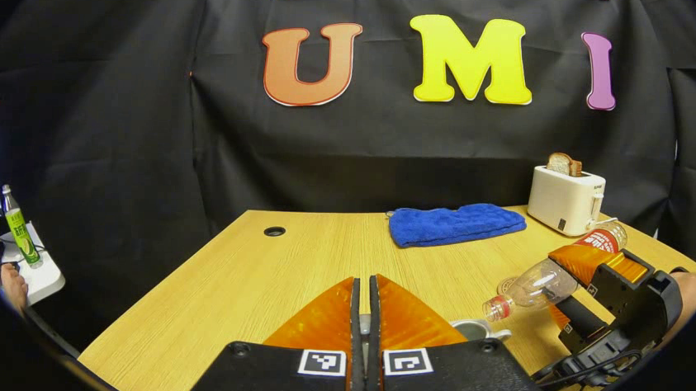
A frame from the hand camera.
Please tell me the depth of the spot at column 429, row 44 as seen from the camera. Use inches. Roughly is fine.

22in.

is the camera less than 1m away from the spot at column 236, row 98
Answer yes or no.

Yes.

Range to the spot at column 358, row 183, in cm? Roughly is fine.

70cm.

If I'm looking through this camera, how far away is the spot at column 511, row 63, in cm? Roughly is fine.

52cm.

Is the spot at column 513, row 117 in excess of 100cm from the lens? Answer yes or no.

No.

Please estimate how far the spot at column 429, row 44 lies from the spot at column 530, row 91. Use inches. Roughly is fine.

12in.

